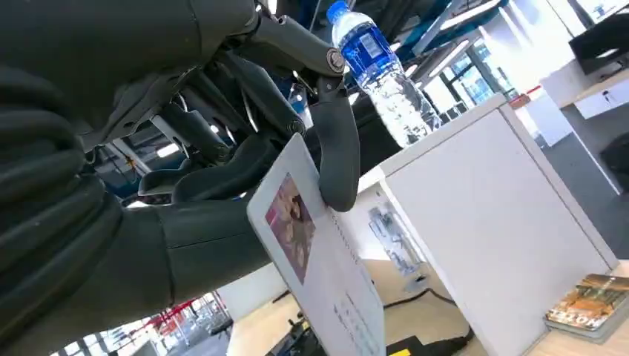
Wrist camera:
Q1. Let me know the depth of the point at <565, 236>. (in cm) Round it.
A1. 35 centimetres.

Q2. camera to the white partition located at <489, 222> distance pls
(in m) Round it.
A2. 0.34 metres.

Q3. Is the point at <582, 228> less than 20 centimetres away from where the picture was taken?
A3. No.

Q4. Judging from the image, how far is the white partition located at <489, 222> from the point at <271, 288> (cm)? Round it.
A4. 115 centimetres.

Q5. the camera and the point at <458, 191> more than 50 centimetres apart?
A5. No.

